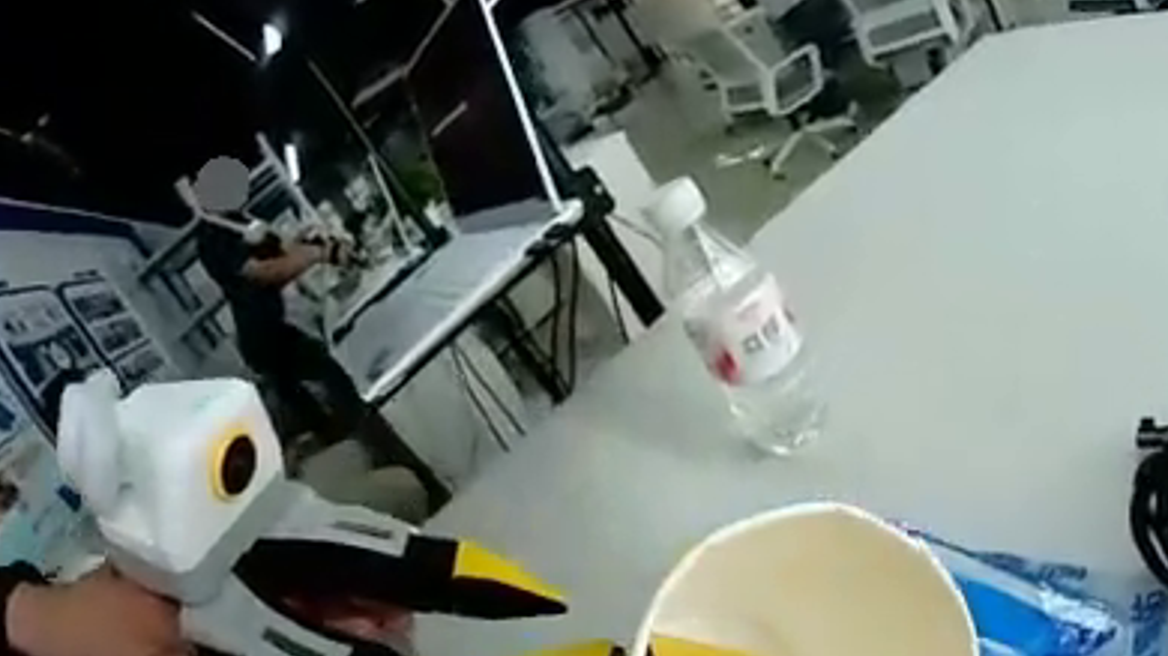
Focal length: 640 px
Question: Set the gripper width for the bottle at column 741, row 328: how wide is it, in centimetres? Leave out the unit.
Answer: 5.2

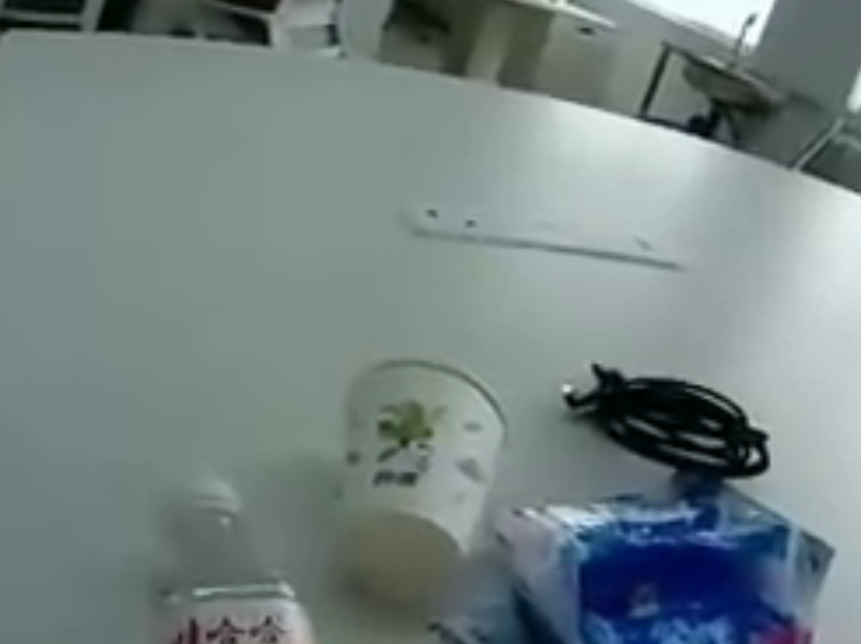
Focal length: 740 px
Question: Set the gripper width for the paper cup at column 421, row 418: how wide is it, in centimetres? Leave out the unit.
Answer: 5.8

